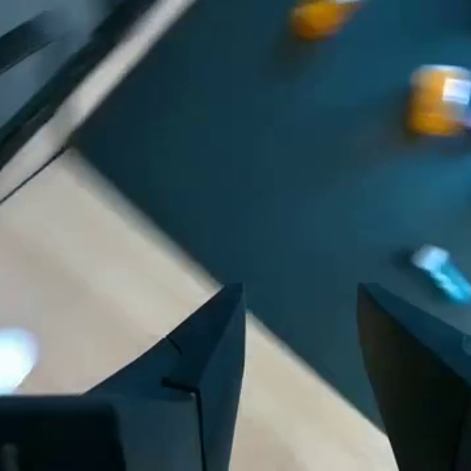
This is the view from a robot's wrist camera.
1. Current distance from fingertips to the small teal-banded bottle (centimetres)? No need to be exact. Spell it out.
thirty-six centimetres
